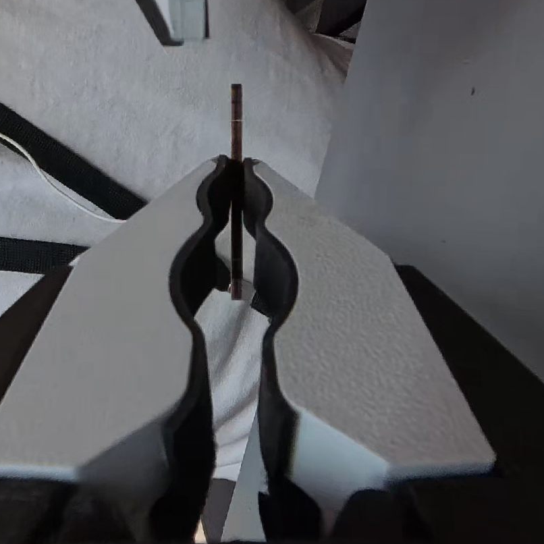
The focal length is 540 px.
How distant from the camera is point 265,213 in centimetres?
11.1

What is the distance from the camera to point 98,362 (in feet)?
0.26

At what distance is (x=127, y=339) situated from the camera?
82 millimetres

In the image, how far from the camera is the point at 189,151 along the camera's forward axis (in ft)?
0.88

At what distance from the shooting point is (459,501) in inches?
2.59

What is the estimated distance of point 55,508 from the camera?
63mm

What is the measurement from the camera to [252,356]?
0.973 ft

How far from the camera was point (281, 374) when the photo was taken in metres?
0.08
